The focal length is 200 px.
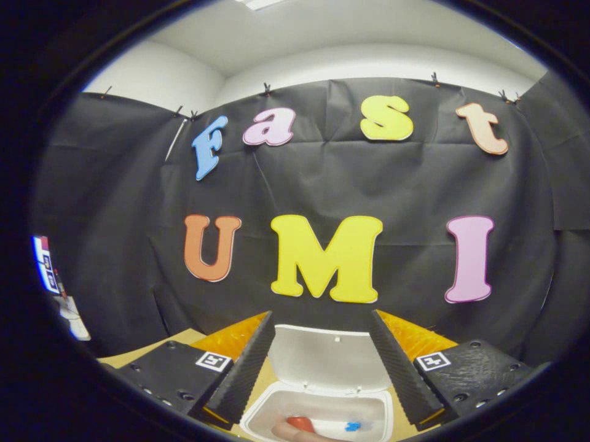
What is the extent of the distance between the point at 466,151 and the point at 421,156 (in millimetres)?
174

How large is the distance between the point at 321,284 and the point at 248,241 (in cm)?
30.5

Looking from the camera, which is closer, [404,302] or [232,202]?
[404,302]

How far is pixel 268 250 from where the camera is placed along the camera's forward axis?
2.176 feet

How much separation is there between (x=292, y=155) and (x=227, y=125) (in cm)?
47.9

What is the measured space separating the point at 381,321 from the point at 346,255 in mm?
460

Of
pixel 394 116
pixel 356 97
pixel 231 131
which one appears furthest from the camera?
pixel 231 131

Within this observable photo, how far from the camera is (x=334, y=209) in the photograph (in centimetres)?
59.6

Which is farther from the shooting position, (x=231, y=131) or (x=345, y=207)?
(x=231, y=131)

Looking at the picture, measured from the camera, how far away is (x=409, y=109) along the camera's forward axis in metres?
0.529

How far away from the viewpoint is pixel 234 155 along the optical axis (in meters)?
0.781

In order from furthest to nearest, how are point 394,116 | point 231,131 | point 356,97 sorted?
point 231,131, point 356,97, point 394,116

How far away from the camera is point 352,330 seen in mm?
523

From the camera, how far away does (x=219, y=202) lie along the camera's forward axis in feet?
2.534

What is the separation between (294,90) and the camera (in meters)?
0.741

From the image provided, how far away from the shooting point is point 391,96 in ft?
1.829

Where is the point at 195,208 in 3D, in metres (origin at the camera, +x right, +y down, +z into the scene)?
(-0.460, -0.067, 0.822)

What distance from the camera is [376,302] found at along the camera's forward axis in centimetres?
51.1

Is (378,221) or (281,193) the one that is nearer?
(378,221)

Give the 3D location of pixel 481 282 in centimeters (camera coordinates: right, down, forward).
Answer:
(53.6, 20.7, 35.0)

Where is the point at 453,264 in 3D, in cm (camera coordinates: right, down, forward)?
(44.7, 14.3, 41.6)

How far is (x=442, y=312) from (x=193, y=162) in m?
1.264

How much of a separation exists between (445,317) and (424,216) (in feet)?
1.237
